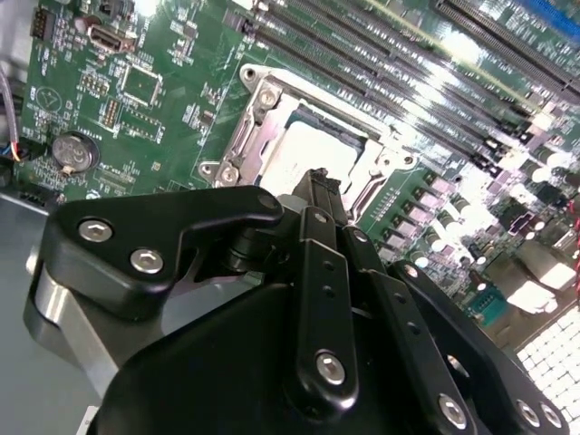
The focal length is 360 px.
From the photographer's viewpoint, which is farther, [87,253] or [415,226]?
[415,226]

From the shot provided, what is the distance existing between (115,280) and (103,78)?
14.7 centimetres

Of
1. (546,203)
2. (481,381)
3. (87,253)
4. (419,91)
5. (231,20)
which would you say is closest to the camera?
(87,253)

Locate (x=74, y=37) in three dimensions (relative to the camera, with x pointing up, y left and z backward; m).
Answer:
(0.083, 0.100, -0.166)

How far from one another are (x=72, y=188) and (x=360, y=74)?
6.70 inches

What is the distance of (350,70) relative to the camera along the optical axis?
0.169 metres

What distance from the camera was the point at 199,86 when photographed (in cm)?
17.6

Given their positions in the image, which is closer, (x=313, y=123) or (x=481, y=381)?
(x=481, y=381)

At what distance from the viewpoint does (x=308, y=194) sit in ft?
0.473

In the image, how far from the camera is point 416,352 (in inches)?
2.98

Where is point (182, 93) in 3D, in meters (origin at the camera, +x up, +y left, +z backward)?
(0.061, 0.053, -0.178)

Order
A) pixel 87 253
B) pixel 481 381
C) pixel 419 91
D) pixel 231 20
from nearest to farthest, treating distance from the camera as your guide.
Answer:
pixel 87 253
pixel 481 381
pixel 231 20
pixel 419 91

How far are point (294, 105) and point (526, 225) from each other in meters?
0.152

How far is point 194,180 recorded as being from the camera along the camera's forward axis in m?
0.201

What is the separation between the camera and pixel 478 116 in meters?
0.179

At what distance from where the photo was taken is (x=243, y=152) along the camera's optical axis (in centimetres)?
18.7

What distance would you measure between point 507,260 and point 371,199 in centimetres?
9.7

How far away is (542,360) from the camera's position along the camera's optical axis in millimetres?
202

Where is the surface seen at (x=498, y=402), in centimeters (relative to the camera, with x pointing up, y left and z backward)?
(-4.3, -4.8, -8.1)

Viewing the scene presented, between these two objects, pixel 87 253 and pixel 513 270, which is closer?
pixel 87 253

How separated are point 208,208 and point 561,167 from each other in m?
0.201

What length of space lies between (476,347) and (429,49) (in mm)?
134

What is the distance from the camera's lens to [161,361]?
5.9 centimetres
